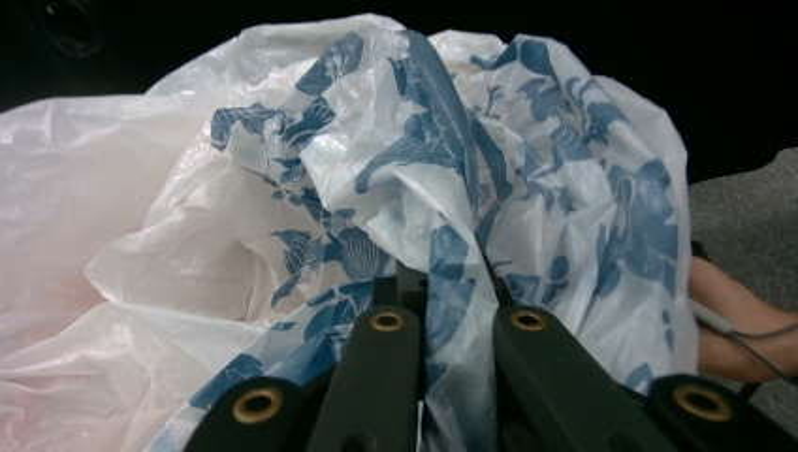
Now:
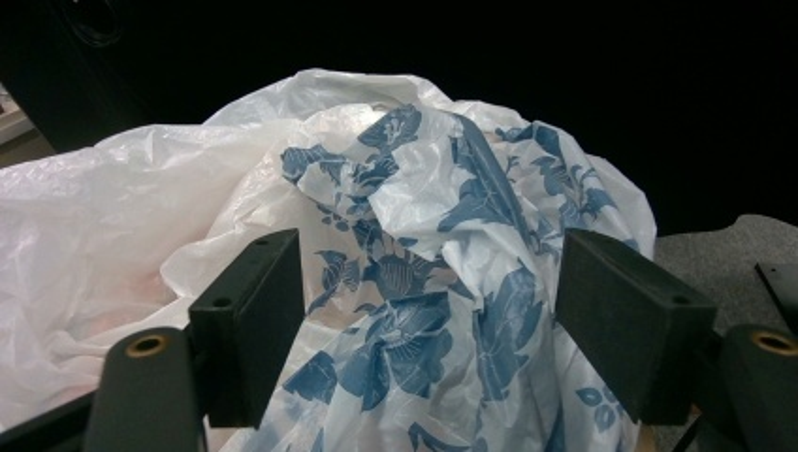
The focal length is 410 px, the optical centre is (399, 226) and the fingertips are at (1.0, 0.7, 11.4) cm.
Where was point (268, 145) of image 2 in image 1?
[206, 114]
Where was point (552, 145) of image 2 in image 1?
[542, 64]
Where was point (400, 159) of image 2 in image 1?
[335, 101]
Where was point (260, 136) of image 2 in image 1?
[196, 104]
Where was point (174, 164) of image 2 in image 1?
[80, 143]
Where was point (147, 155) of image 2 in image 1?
[44, 134]
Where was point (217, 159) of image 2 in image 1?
[142, 134]
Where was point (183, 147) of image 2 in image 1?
[95, 123]
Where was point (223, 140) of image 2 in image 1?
[144, 111]
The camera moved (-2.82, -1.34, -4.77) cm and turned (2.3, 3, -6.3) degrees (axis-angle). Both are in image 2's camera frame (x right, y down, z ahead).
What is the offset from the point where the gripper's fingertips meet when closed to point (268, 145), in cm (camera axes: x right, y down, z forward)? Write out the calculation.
Match in image 1: (206, 114)
Lens distortion: small
Corrected for the turn = (206, 114) rotated by (-2.3, -3, 6.3) degrees = (194, 107)
Shift in x = 194 − 268 = -74 px
Pixels from centre = 194 − 399 = -205 px
Depth = (focal length × move right − pixels from centre × move ahead) / shift = (410 × (-2.82) − (-205) × (-4.77)) / (-74) = (-1156.2 − 977.85) / (-74) = -2134.05 / (-74) = 28.8 cm
Right of the camera = (x − centre x) × depth / focal length = (268 − 399) × 28.8 / 410 = -9.2 cm
Down from the camera = (y − centre y) × depth / focal length = (145 − 226) × 28.8 / 410 = -5.7 cm
From the fingertips = (right, down, depth) − fingertips = (-9.2, -5.7, 28.8) − (1.0, 0.7, 11.4) = (-10.2, -6.4, 17.4) cm
If I closed now, would that point be between the fingertips? no
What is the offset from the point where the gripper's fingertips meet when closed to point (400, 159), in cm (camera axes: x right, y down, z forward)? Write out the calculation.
Match in image 1: (335, 101)
Lens distortion: small
Corrected for the turn = (335, 101) rotated by (-2.3, -3, 6.3) degrees = (327, 110)
Shift in x = 327 − 400 = -73 px
Pixels from centre = 327 − 399 = -72 px
Depth = (focal length × move right − pixels from centre × move ahead) / shift = (410 × (-2.82) − (-72) × (-4.77)) / (-73) = (-1156.2 − 343.44) / (-73) = -1499.64 / (-73) = 20.5 cm
Right of the camera = (x − centre x) × depth / focal length = (400 − 399) × 20.5 / 410 = 0.1 cm
Down from the camera = (y − centre y) × depth / focal length = (159 − 226) × 20.5 / 410 = -3.4 cm
From the fingertips = (right, down, depth) − fingertips = (0.1, -3.4, 20.5) − (1.0, 0.7, 11.4) = (-0.9, -4.1, 9.1) cm
If I closed now, would that point be between the fingertips? no
